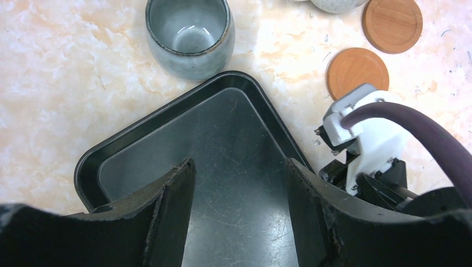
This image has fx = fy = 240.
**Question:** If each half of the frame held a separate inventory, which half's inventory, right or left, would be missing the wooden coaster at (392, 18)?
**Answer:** left

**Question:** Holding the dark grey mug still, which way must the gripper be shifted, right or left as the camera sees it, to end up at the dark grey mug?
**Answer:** left

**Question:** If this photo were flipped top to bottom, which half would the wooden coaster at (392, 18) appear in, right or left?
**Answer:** right

